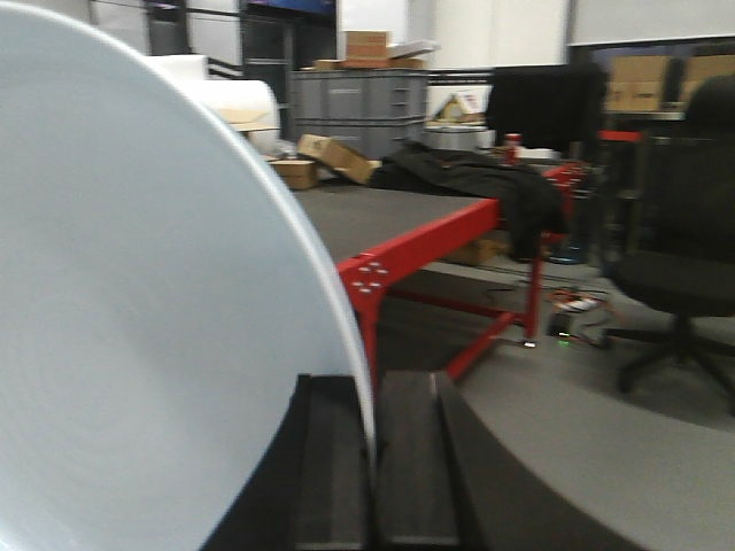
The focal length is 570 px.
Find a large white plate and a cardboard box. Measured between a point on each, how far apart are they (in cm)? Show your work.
Large white plate: pixel (172, 292), depth ≈ 14.0 cm
Cardboard box: pixel (325, 149), depth ≈ 207.4 cm
Offset in the image plane ≈ 41.2 cm
Depth offset = 207.4 − 14.0 = 193.4 cm
Straight-line distance = √(offset in the image plane² + depth offset²) = √(41.2² + 193.4²) = 197.7 cm
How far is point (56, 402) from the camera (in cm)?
15.3
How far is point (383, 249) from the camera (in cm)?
133.2
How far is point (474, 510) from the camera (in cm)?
7.2
